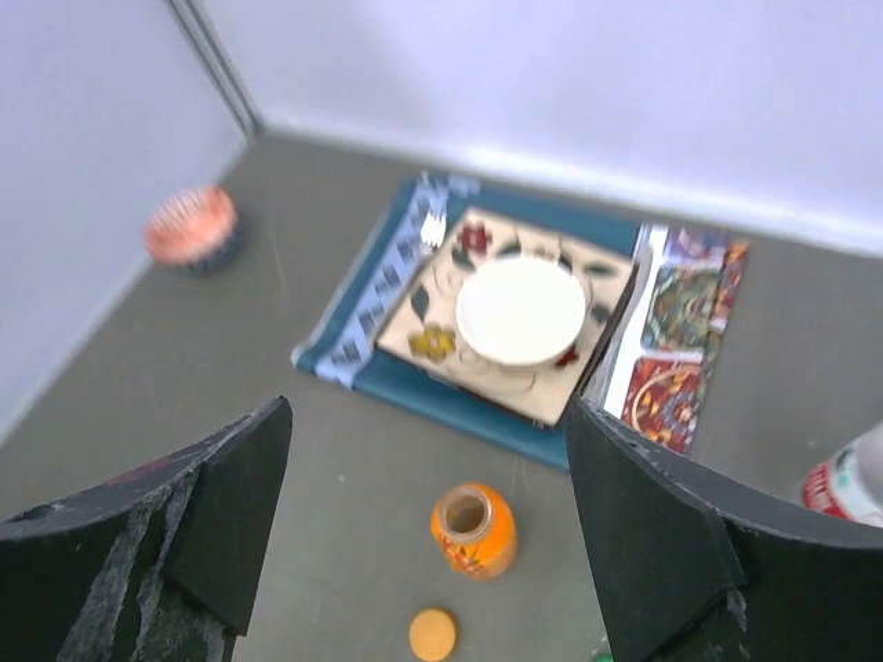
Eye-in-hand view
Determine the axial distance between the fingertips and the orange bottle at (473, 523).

I'd say 6.9 centimeters.

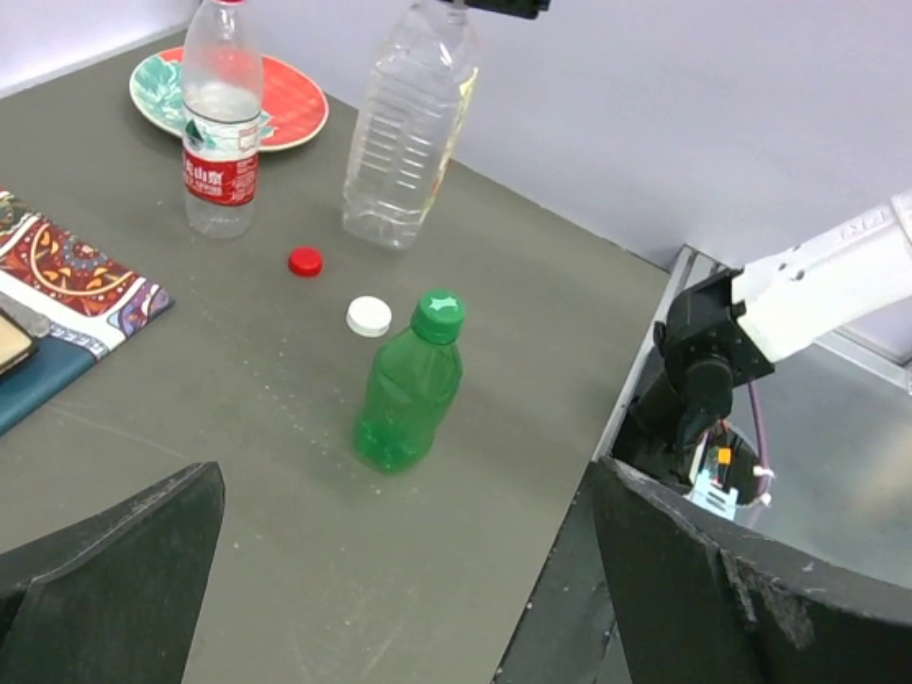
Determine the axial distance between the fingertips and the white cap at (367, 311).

I'd say 35.2 centimeters.

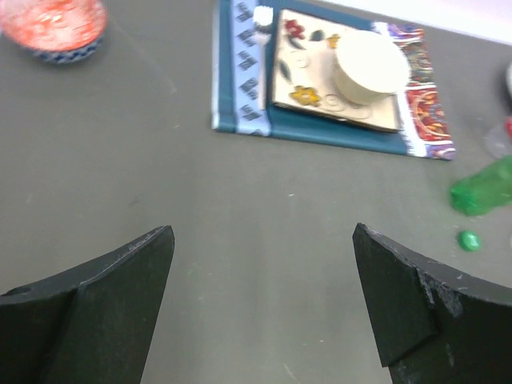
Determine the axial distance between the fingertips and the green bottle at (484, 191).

I'd say 20.1 centimeters.

